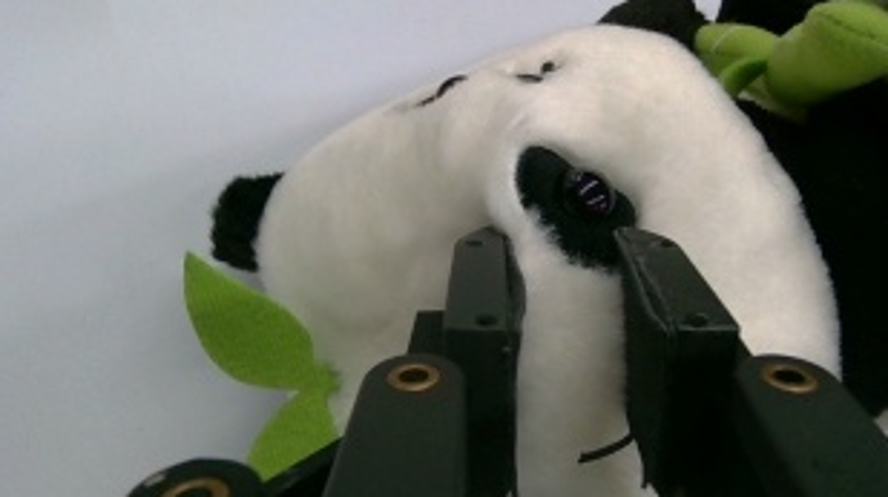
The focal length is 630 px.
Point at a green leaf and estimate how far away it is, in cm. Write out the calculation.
Pixel: (245, 334)
Endpoints: (222, 368), (307, 332)
Apparent span = sqrt((307 - 222)**2 + (368 - 332)**2) = 92 px
Real span ~ 2.3 cm
Distance from the camera = focal length * real span / apparent span = 630 * 2.3 / 92 = 15.8 cm
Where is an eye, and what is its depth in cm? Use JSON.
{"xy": [587, 193], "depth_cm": 10.9}
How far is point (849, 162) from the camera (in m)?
0.148
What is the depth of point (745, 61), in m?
0.161
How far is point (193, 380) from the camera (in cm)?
16.5
